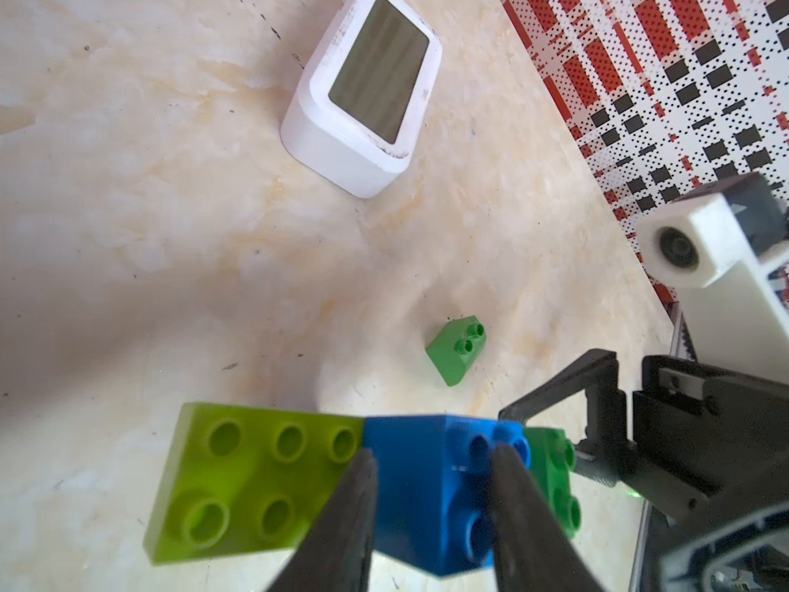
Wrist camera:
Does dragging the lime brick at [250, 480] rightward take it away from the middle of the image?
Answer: no
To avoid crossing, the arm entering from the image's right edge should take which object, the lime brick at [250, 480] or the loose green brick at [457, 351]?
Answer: the loose green brick
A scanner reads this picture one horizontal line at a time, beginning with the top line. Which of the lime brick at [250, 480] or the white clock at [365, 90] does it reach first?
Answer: the white clock
